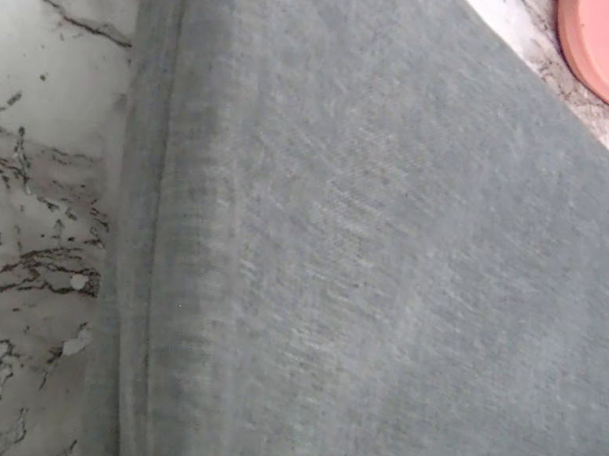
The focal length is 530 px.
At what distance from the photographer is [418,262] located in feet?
0.49

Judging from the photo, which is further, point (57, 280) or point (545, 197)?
point (545, 197)

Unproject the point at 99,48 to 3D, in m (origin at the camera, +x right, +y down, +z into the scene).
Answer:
(-0.059, -0.049, 0.143)

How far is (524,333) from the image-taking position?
188 mm

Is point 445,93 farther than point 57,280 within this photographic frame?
Yes

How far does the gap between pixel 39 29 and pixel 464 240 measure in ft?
0.43

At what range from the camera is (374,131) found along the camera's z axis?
143 mm

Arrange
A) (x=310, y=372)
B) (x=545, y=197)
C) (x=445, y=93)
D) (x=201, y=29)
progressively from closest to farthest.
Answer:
1. (x=201, y=29)
2. (x=310, y=372)
3. (x=445, y=93)
4. (x=545, y=197)

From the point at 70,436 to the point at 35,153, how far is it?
71mm

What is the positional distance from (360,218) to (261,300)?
0.112 ft

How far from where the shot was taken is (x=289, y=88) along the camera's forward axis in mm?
124

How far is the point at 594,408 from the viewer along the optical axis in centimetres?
21.7

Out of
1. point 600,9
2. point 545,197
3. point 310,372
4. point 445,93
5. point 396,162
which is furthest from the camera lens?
point 600,9

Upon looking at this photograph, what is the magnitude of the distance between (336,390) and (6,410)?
0.263 ft

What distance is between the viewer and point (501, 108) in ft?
0.64

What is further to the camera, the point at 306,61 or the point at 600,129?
the point at 600,129

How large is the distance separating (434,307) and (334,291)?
0.122ft

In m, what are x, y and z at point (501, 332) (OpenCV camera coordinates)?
(0.054, 0.029, 0.179)

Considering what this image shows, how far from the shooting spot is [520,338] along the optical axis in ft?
0.61

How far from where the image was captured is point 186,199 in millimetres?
92

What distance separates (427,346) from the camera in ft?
0.50

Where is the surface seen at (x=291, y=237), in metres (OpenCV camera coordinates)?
(-0.004, 0.002, 0.122)

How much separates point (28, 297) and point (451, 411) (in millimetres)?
115
